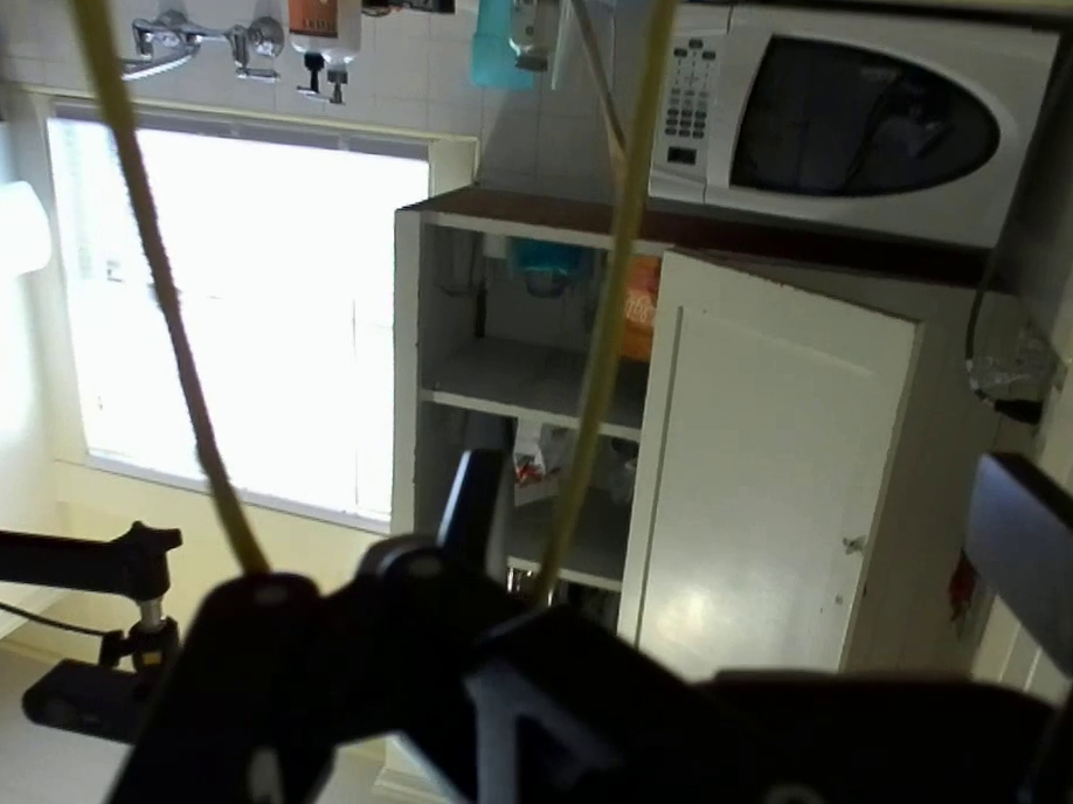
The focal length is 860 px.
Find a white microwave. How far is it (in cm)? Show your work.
Location: (847, 118)
Opposite edges: (837, 224), (867, 15)
Apparent span = sqrt((867 - 837)^2 + (224 - 15)^2) = 211 px
Physical span: about 25.0 cm
Distance from the camera = focal length * physical span / apparent span = 860 * 25.0 / 211 = 101.9 cm
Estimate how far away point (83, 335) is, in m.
2.126
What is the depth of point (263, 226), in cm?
187.0
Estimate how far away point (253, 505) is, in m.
2.127
